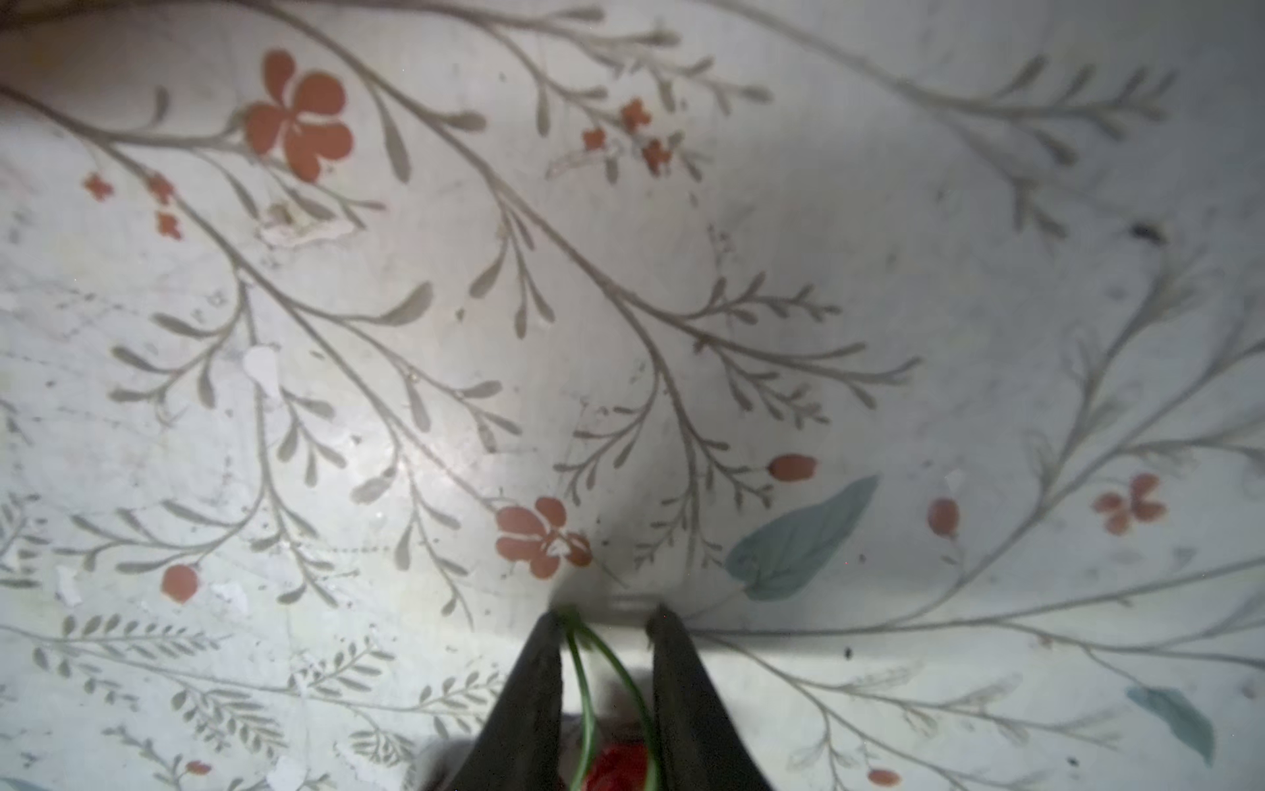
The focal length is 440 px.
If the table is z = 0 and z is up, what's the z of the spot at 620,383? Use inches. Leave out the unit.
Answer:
0.0
